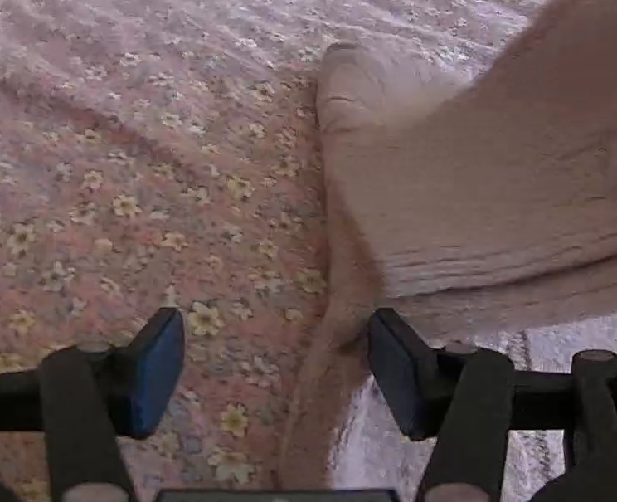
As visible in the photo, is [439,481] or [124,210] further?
[124,210]

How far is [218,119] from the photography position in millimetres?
253

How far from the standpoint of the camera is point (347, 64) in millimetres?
278

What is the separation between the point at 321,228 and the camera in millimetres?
217

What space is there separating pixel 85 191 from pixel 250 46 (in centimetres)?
14.3

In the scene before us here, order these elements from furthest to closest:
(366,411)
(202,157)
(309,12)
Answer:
1. (309,12)
2. (202,157)
3. (366,411)

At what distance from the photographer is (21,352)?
0.508ft

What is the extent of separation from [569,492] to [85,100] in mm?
234

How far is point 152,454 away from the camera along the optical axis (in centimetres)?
14.4

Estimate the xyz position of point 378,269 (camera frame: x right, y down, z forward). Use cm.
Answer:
(1.8, 0.5, 16.1)

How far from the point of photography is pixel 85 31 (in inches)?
11.40

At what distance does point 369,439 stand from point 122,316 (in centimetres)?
7.7

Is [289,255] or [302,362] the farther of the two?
[289,255]

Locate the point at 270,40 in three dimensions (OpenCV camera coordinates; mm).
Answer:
(-20, -113, 319)

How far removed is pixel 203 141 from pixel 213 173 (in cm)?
2.3

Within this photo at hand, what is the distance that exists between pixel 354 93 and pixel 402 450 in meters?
0.16

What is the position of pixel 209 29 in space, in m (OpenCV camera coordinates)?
(-0.053, -0.119, 0.314)

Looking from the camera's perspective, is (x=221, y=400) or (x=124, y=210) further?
(x=124, y=210)

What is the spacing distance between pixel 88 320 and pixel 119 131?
96mm

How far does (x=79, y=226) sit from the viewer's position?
194mm

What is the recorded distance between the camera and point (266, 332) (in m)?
0.18

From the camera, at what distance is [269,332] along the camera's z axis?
0.18 meters

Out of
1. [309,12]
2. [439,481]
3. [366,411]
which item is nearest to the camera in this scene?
[439,481]
